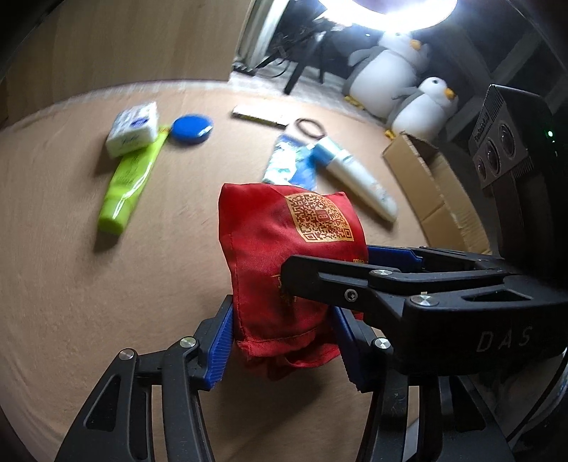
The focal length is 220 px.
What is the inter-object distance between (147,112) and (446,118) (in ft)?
1.857

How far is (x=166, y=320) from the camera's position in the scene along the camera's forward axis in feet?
0.470

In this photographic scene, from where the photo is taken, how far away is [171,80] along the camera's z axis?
274 mm

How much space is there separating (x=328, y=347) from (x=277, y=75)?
1.733 feet

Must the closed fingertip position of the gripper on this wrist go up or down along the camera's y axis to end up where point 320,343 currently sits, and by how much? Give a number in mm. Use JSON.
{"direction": "down", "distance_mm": 27}

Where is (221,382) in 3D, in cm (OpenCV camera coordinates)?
(-4.9, 10.7, 13.7)

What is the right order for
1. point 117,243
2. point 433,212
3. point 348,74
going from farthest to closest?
1. point 348,74
2. point 433,212
3. point 117,243

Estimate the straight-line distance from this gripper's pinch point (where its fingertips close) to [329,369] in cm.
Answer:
9.6

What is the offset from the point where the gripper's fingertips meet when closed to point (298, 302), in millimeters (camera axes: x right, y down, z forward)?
(7, -4, -21)

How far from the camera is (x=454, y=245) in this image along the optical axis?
0.835ft

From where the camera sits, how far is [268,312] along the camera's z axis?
0.351 ft

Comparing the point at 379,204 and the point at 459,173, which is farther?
the point at 459,173

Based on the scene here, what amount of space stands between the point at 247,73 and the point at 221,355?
0.488m

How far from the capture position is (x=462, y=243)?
24.0 centimetres

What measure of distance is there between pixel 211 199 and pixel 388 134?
44.2 centimetres

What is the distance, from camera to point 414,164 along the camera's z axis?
30.2 cm

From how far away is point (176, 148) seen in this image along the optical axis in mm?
214

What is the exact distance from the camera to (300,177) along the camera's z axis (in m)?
0.247

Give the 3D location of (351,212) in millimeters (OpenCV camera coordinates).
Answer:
(46, -21, 145)

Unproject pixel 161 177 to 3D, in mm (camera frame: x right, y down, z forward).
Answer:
(-127, -67, 191)

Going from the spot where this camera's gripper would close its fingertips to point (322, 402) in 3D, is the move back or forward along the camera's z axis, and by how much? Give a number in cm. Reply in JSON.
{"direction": "forward", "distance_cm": 2.3}

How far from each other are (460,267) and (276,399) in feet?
0.546

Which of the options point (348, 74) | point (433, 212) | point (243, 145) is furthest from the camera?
point (348, 74)

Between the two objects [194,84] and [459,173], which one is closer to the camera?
[194,84]

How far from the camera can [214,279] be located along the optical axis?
0.564 ft

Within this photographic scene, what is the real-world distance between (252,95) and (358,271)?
1.192 feet
